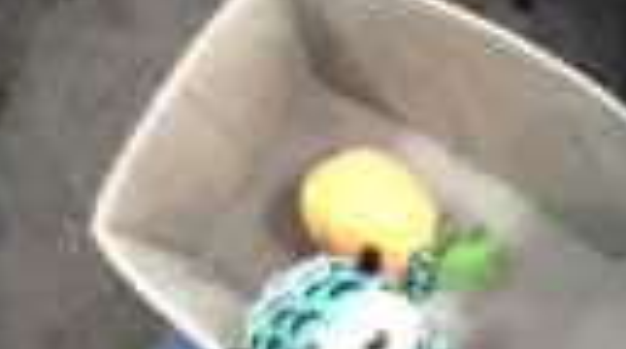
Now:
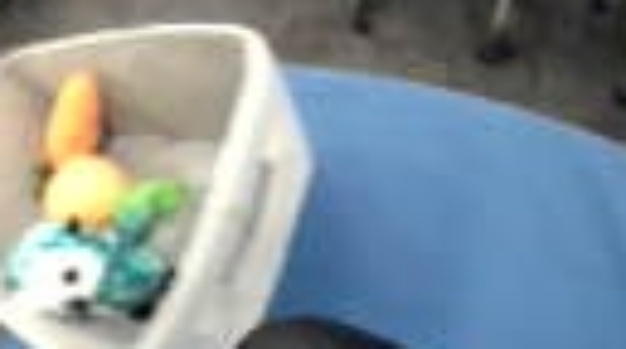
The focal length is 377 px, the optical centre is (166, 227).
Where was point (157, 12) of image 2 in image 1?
out of view
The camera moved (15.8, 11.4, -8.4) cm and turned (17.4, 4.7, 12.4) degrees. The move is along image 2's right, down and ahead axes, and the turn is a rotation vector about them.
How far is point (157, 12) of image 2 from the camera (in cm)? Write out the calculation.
In image 1: out of view, so can't triangulate
Depth by eye ≈ 164.7 cm
